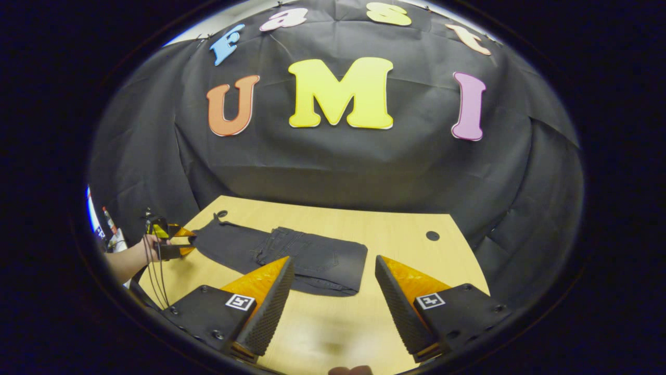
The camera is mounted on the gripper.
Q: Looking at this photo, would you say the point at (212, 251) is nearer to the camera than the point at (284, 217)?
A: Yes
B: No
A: A
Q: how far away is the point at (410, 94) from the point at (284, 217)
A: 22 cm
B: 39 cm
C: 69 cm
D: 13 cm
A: C
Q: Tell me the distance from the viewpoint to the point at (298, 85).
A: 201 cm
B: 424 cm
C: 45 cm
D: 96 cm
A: C
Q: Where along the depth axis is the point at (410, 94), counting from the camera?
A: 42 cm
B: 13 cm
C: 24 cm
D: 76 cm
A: A
